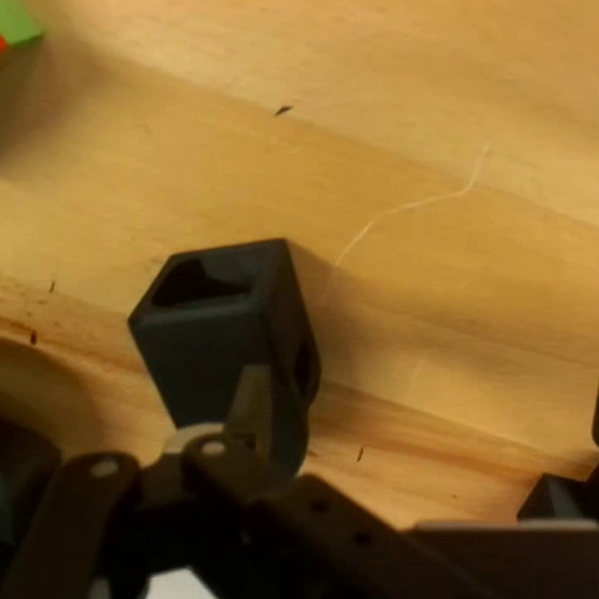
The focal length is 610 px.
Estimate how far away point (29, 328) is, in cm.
25.0
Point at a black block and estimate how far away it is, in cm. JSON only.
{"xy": [220, 321], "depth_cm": 17.8}
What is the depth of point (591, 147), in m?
0.182
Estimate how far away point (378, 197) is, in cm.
19.9
